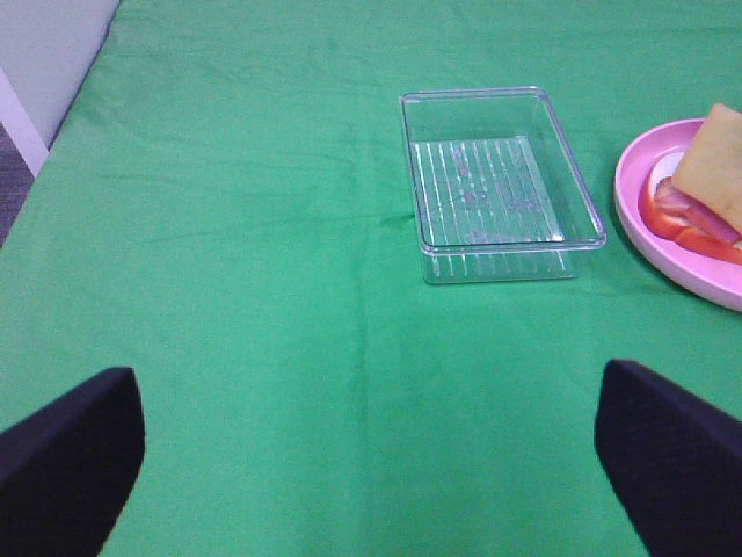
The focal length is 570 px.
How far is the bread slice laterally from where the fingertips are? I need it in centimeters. About 25.9cm right.
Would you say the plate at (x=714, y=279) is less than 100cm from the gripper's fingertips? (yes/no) Yes
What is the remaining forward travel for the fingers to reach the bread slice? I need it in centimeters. Around 32.0cm to go.
